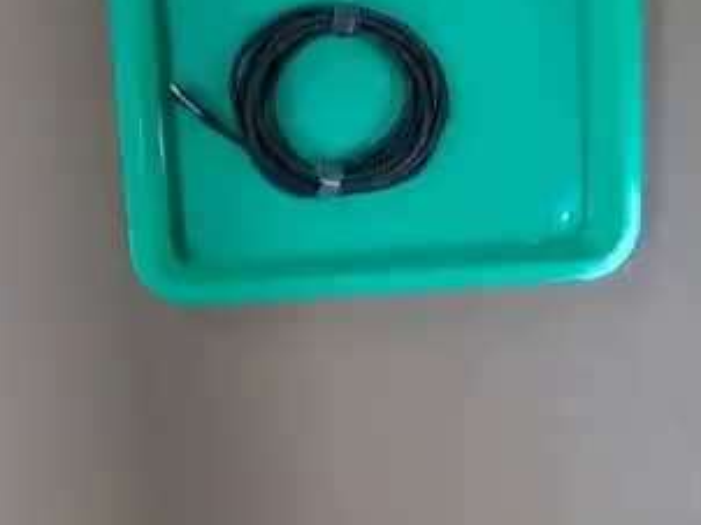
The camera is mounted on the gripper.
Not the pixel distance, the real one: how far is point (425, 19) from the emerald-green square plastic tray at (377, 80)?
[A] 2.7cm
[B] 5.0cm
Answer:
[B]
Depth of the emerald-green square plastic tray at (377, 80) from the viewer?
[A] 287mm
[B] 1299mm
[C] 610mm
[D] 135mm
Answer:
[C]
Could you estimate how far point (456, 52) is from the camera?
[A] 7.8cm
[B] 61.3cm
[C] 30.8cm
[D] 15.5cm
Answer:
[B]
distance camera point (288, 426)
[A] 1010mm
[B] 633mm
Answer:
[B]
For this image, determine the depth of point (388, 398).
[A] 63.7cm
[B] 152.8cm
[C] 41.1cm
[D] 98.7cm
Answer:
[A]
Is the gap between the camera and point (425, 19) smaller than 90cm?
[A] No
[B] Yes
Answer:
[B]
